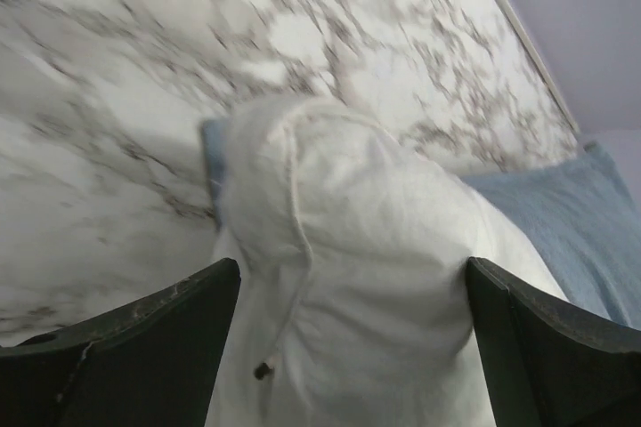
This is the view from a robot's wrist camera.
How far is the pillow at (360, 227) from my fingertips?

Around 2.2 centimetres to the pillow at (360, 227).

